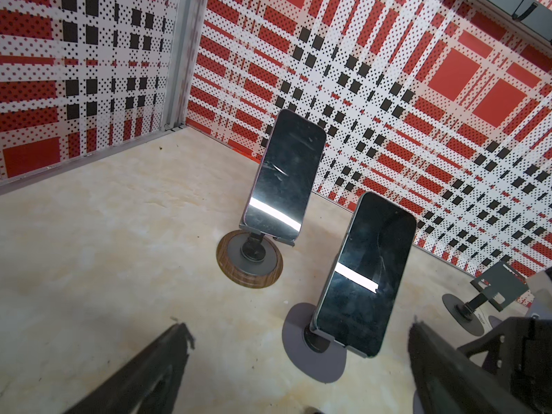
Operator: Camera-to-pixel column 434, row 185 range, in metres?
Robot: 0.560 m
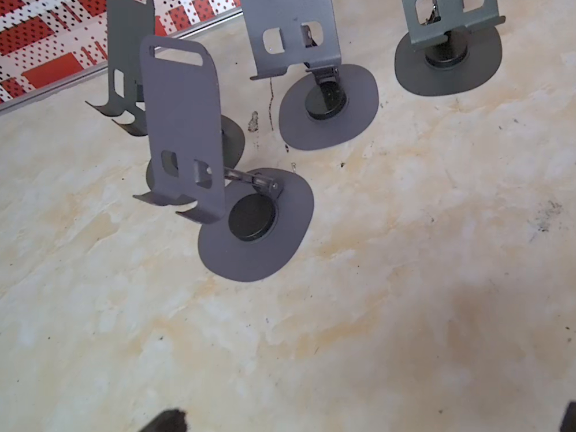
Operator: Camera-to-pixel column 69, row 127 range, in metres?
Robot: 0.439 m
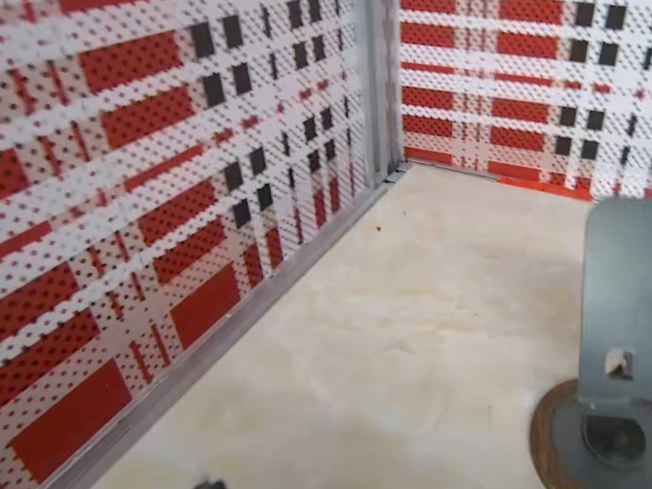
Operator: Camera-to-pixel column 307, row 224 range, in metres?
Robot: 0.543 m
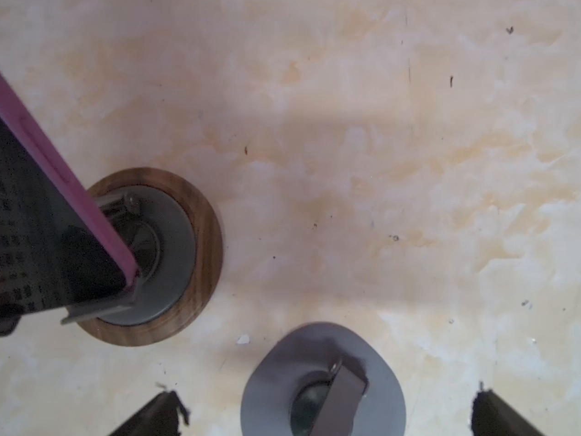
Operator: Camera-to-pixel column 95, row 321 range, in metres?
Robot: 0.180 m
